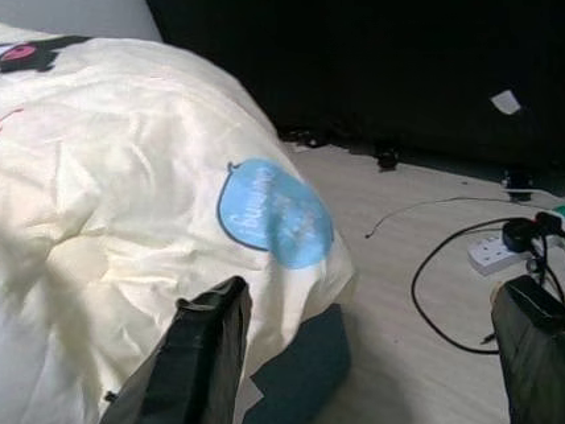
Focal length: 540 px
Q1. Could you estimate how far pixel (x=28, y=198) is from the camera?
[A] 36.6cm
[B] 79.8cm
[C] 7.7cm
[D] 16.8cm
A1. [A] 36.6cm

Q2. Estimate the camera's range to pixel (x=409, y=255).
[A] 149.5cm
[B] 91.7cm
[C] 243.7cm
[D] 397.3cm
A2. [B] 91.7cm

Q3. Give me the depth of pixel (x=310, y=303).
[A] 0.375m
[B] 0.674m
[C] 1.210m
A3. [A] 0.375m

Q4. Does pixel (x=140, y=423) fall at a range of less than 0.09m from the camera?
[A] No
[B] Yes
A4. [B] Yes

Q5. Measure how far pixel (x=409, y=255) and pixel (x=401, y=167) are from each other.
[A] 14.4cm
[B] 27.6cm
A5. [B] 27.6cm

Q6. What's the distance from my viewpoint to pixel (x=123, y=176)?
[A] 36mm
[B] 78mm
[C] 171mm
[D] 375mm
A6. [D] 375mm

